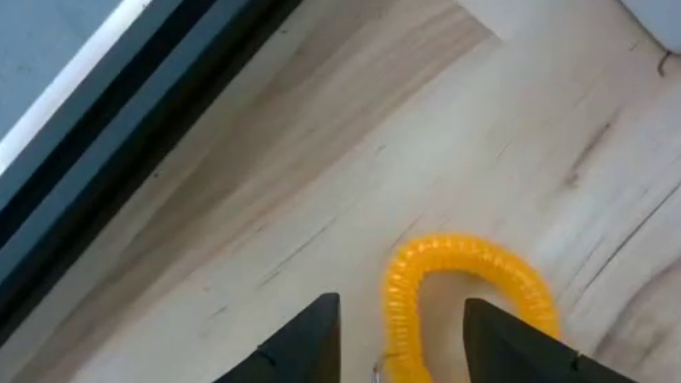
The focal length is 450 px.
camera image wise should i go up or down to be aiming at the orange-yellow spring keychain
Tell me briefly.
=> Shift up.
Would the orange-yellow spring keychain remain out ahead of the end effector after it moves 1 in forward?
=> Nope.
